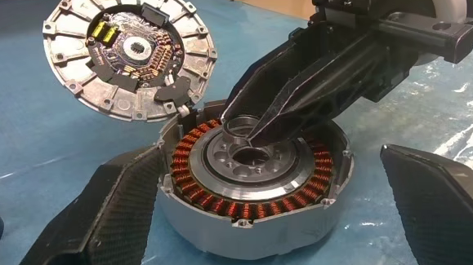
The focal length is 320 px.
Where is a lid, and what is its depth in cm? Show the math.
Pixel: (129, 47)
Opposite edges: (55, 9), (205, 89)
Apparent span = √((205 - 55)² + (89 - 9)²) = 170 px
Real span ≈ 8.8 cm
Depth = focal length · real span / apparent span = 320 · 8.8 / 170 = 16.6 cm
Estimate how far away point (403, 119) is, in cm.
22.6
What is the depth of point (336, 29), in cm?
15.5
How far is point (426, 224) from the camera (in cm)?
7.7
